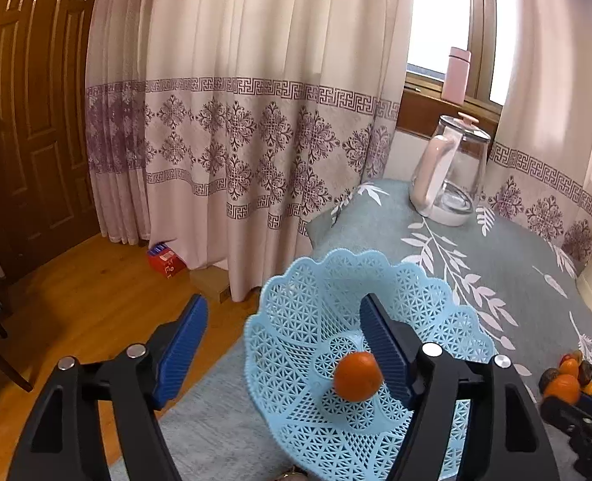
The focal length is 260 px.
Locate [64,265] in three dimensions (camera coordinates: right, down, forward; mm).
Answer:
(-1336, 163, 1070)

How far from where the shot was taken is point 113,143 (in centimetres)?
94.8

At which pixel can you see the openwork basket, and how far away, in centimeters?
(297, 335), 20.6 centimeters

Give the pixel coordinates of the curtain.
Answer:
[251, 93]

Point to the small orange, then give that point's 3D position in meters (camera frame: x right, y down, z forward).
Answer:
(357, 376), at (0.042, 0.090, 0.154)

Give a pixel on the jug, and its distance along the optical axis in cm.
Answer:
(452, 171), 42.6 cm

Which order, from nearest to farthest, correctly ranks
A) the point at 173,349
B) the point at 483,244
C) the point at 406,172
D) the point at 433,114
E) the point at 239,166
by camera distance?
1. the point at 173,349
2. the point at 483,244
3. the point at 433,114
4. the point at 406,172
5. the point at 239,166

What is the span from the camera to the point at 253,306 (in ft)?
3.646

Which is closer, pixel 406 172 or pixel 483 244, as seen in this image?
pixel 483 244

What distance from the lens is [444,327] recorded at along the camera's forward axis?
219 mm

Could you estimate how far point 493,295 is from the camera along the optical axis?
0.296m

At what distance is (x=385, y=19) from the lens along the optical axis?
43.3 centimetres

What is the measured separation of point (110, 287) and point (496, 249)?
1466 mm

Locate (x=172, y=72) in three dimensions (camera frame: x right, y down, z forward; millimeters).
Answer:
(-471, -647, 777)

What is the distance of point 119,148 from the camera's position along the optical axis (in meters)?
0.980

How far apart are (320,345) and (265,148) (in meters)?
0.646

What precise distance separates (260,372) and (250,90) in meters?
0.693

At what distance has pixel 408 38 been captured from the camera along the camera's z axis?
1.511 feet

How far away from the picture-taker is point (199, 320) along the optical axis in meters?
0.101

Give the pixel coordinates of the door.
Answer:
[29, 114]

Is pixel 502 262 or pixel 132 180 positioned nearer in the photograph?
pixel 502 262

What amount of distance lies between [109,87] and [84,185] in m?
0.658
